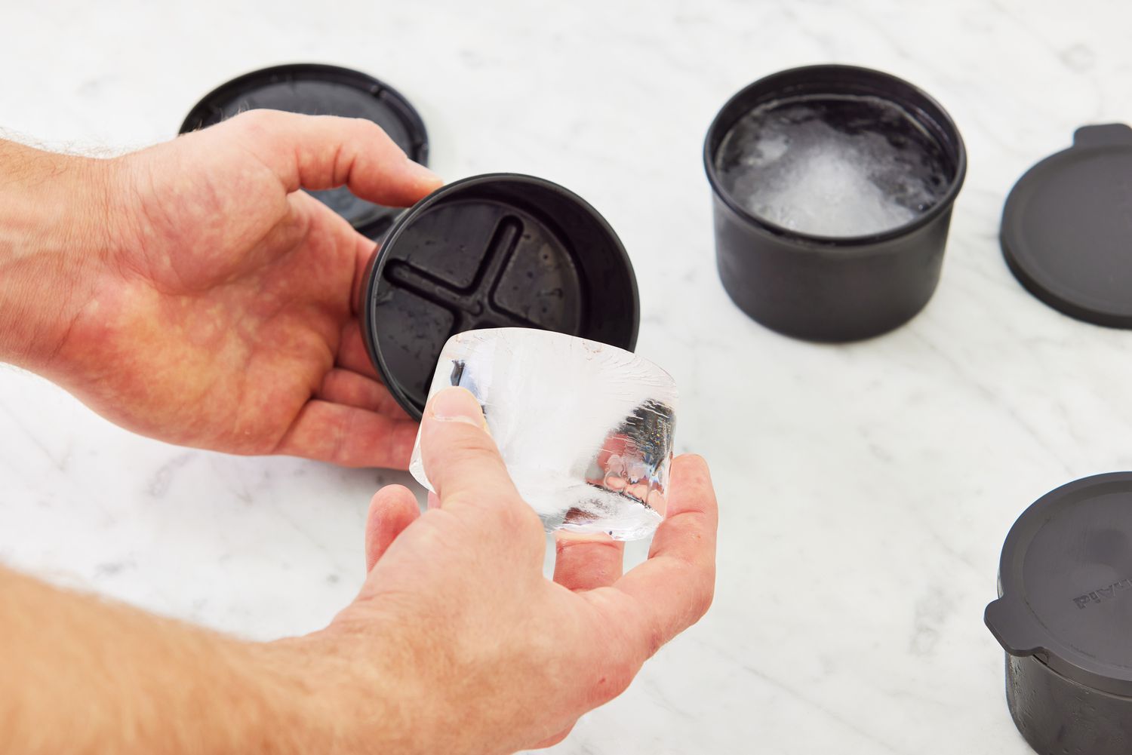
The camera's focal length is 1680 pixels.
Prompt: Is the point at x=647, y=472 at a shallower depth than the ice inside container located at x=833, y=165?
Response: Yes.

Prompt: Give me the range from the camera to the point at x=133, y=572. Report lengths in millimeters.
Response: 527 millimeters.

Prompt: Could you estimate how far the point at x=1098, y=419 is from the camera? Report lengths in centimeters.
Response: 53.2 centimeters.

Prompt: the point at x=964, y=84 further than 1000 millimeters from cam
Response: No.

